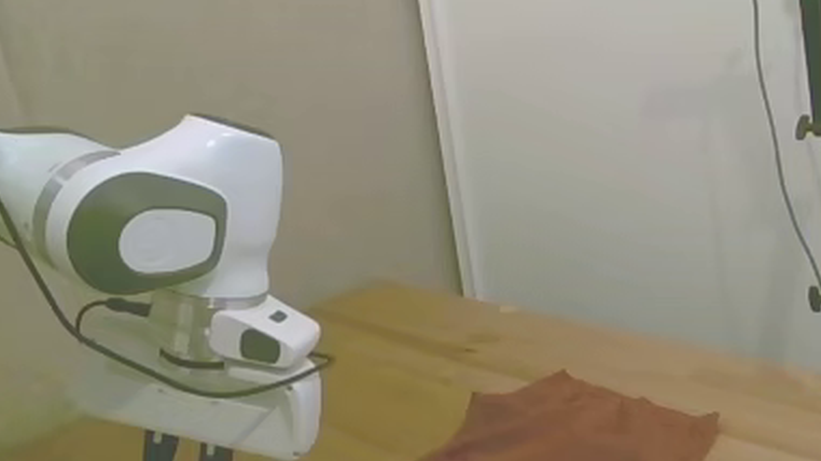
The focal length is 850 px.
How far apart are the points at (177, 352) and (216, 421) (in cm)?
6.9
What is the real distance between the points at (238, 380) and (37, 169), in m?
0.215
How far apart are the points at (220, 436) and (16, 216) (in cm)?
22.6
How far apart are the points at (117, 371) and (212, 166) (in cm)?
19.8
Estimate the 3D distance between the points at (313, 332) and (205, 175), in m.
0.156
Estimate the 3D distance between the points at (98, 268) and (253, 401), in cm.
17.4
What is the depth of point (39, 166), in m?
0.593
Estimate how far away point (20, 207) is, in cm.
58.5
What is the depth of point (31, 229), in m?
0.577
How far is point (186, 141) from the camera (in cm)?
61.2
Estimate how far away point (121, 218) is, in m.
0.550
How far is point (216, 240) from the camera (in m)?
0.605
